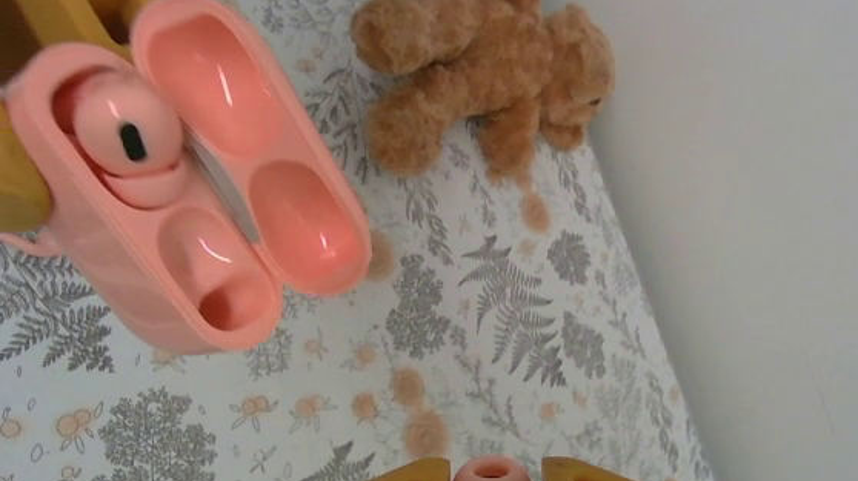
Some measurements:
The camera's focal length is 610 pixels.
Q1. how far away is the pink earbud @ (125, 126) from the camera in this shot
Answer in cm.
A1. About 9.6 centimetres.

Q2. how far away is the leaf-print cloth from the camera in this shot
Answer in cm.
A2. About 53.6 centimetres.

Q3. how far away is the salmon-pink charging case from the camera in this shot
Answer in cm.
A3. About 11.2 centimetres.

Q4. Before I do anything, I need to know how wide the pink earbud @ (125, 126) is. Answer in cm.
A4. About 1.6 centimetres.

